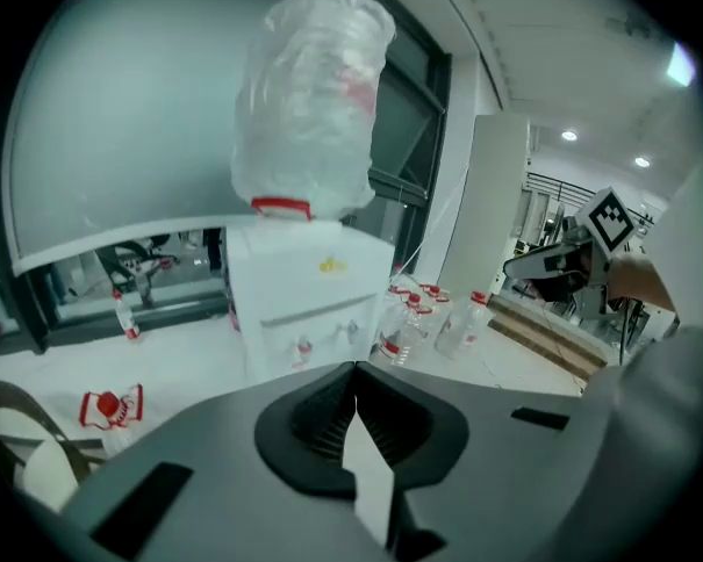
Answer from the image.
(1) Can you tell how far point (396,172) is from the camera? Roughly is fine.
Solution: 125 centimeters
(2) Can you tell how far point (495,294) is from the camera? Roughly is fine.
Solution: 182 centimeters
(3) Can you tell how far point (432,230) is from the camera? Roughly is fine.
Solution: 134 centimeters
(4) Can you tell how far point (203,184) is from the camera? Roughly is fine.
Solution: 50 centimeters
(5) Can you tell how far point (270,211) is from the camera? Roughly is fine.
Solution: 27 centimeters
(6) Can you tell how far point (401,182) is from the camera? Roughly is fine.
Solution: 106 centimeters
(7) how far apart point (270,211) and point (422,348)
Roughly is fine.
Solution: 122 centimeters
